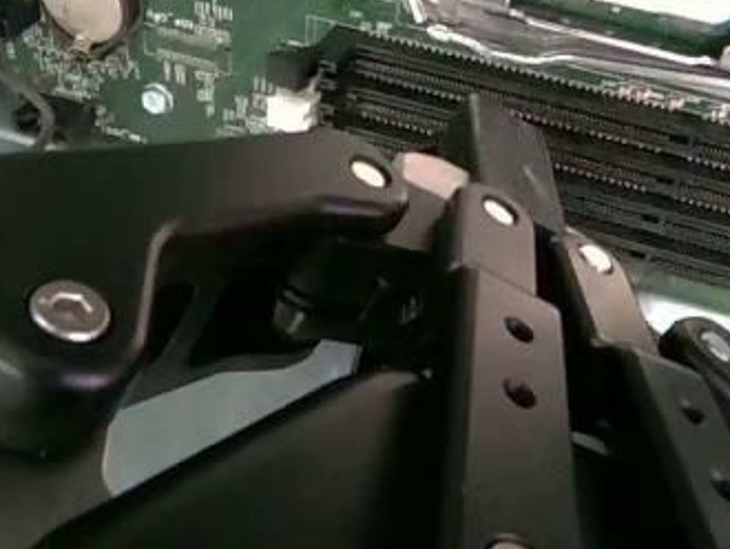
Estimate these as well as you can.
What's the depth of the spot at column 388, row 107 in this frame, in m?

0.185 m

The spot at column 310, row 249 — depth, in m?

0.106 m

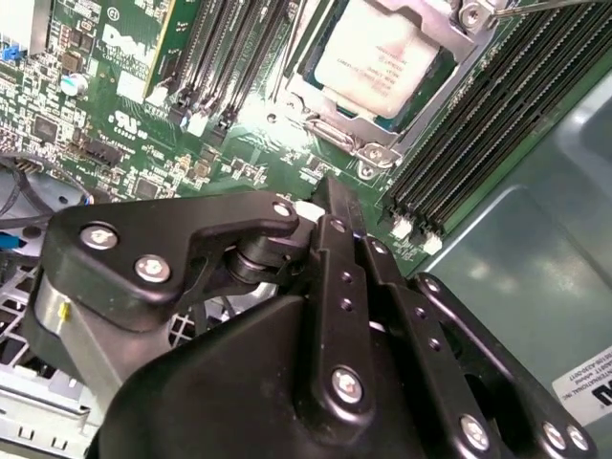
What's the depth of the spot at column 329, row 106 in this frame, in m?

0.176 m

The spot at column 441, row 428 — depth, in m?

0.064 m

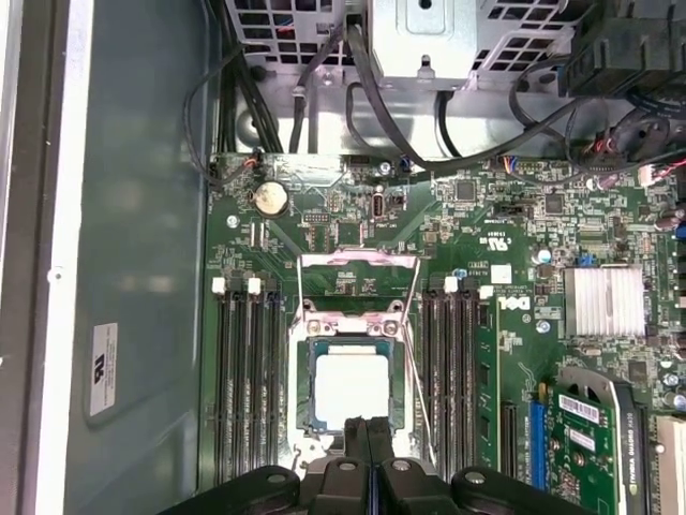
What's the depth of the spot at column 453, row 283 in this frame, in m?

0.248 m

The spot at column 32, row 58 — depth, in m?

0.115 m

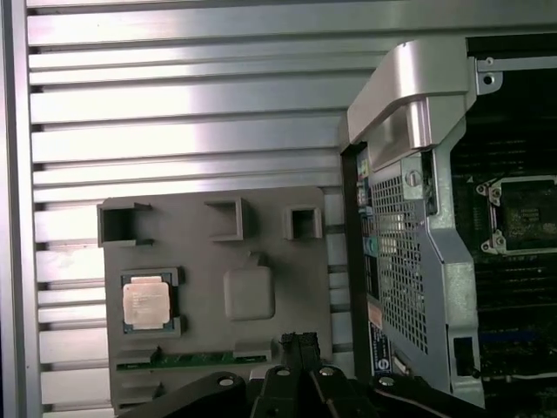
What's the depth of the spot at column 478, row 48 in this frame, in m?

0.182 m

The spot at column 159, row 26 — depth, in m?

0.351 m

